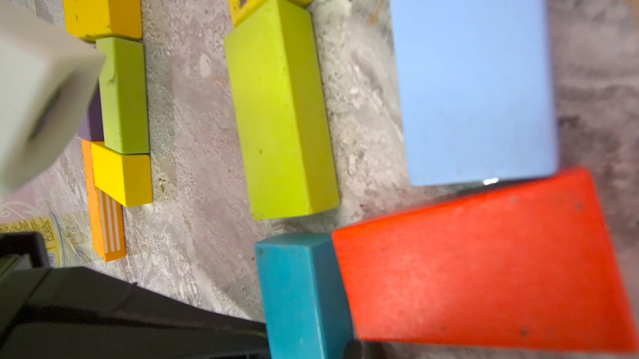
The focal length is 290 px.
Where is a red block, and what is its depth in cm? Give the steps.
Pixel: (492, 268)
Edge pixels: (354, 324), (615, 257)
Size in the image = √((615 − 354)² + (324 − 257)²) = 269 px
Real size ≈ 5.9 cm
Depth = focal length × real size / size in the image = 290 × 5.9 / 269 = 6.4 cm
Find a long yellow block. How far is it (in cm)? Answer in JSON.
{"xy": [123, 172], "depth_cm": 17.7}
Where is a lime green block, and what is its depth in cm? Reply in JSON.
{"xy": [271, 47], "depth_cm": 8.8}
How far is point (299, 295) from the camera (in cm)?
9.4
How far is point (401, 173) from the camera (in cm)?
8.5
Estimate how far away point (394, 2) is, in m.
0.064
